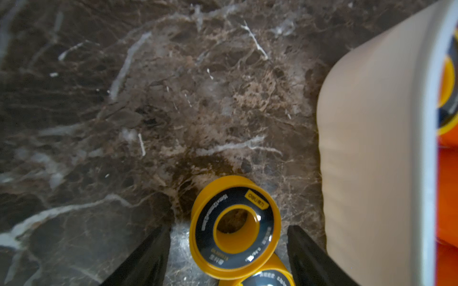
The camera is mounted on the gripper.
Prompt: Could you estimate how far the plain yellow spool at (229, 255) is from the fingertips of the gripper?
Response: The fingertips are 1.4 centimetres from the plain yellow spool at (229, 255).

